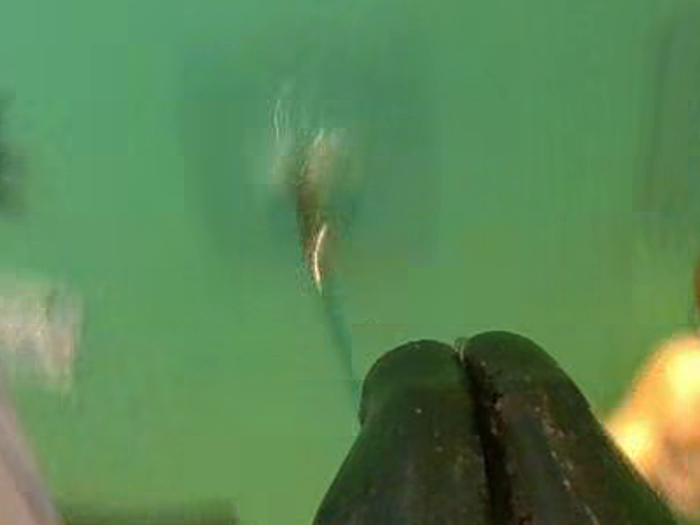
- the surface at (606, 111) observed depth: 130mm.
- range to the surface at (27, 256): 168mm.
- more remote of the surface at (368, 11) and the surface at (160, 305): The surface at (160, 305).
